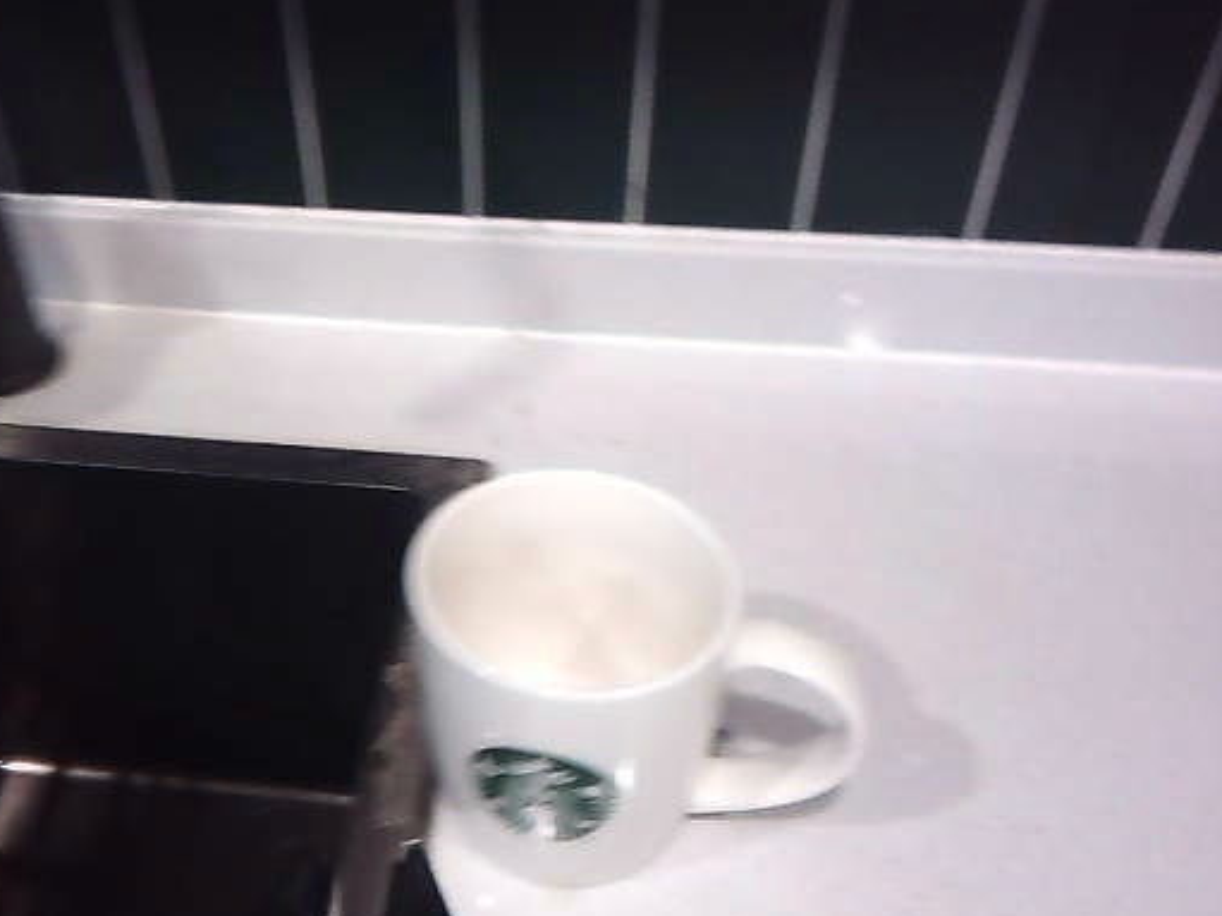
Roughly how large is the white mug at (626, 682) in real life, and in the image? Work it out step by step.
Real size: about 10.7 cm
Opposite edges: (539, 472), (683, 819)
Apparent size = sqrt((683 - 539)^2 + (819 - 472)^2) = 376 px
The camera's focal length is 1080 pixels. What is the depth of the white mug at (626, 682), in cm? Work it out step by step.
Depth = focal length * real size / apparent size = 1080 * 10.7 / 376 = 30.7 cm
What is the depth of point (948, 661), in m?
0.38
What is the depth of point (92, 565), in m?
0.49
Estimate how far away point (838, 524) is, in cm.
43.8
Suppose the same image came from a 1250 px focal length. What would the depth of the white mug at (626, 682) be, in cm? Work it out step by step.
Depth = focal length * real size / apparent size = 1250 * 10.7 / 376 = 35.6 cm
